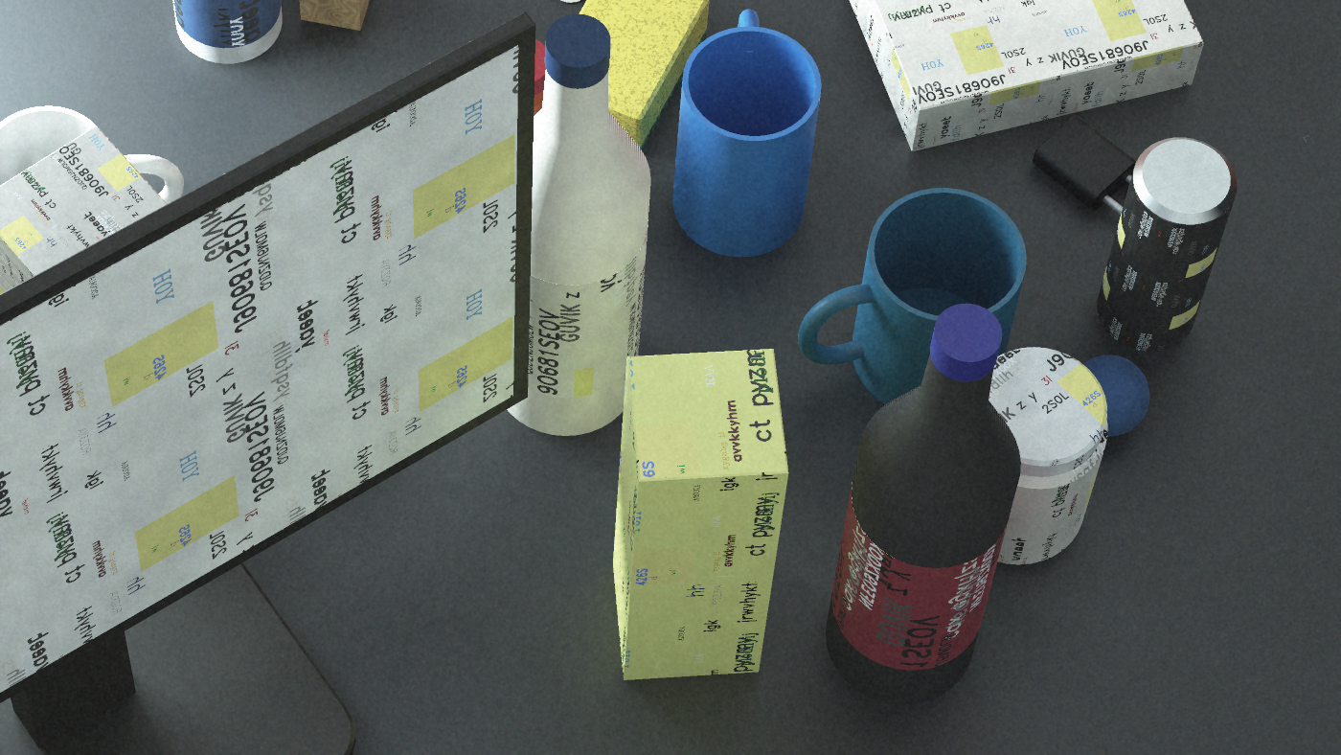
> Depth estimate for the bottle at (925,522), please.
A: 1.7m B: 3.4m C: 0.4m D: 0.8m
A
> What's the distance from my viewpoint to the box at (697,512)?
A: 2.7m B: 1.7m C: 4.3m D: 1.1m
B
> What's the distance between the bottle at (925,522) and the box at (697,512) in metres? No need to be exact.
0.1m
> What is the Euclidean distance between the mug at (928,274) and the surface at (524,693)?
A: 0.3m B: 0.5m
A
> What depth would a depth sensor at the camera report for the can at (1166,243)?
A: 1.8m B: 1.1m C: 0.6m D: 0.4m
A
> Please tell me whether the mug at (928,274) or the surface at (1009,456) is farther from the camera.
A: the mug at (928,274) B: the surface at (1009,456)
A
> what depth is the surface at (862,26) at
A: 3.9m B: 2.0m C: 7.7m
B
